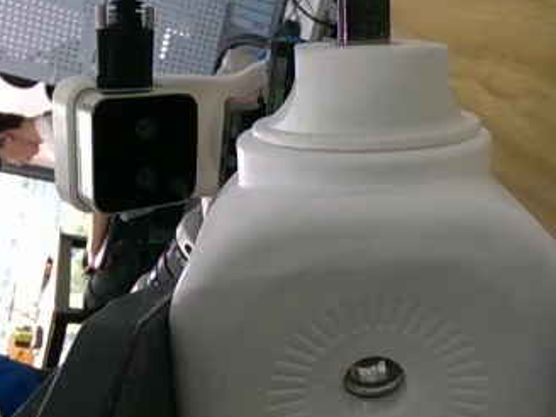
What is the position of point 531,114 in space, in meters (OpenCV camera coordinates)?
(0.157, -0.058, 0.402)

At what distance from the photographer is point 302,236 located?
0.270ft

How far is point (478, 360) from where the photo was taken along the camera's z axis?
0.281ft

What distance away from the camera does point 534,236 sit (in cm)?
8.4

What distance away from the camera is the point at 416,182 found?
0.085m

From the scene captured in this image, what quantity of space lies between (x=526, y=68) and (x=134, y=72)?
0.272 m

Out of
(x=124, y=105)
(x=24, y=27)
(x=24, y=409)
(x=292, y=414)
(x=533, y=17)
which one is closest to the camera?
(x=24, y=409)

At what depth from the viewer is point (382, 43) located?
0.092 meters

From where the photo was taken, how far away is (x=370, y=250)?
0.267 feet

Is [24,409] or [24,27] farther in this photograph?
[24,27]

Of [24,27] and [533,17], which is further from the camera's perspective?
[24,27]

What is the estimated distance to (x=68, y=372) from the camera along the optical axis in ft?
0.244

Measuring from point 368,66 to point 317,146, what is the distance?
12 millimetres

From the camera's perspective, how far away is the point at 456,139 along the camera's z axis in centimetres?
8.7

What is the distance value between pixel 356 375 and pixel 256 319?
18mm

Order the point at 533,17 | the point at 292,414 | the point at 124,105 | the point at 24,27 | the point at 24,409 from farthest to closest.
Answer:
the point at 24,27
the point at 533,17
the point at 124,105
the point at 292,414
the point at 24,409

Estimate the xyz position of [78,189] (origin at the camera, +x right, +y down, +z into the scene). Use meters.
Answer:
(-0.075, -0.007, 0.253)

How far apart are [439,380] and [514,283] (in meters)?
0.017

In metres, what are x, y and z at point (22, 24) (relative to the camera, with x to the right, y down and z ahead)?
(-0.525, -0.379, 1.396)

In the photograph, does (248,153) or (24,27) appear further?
(24,27)

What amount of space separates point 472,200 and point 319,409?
35mm

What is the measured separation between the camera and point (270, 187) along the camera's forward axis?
0.294ft
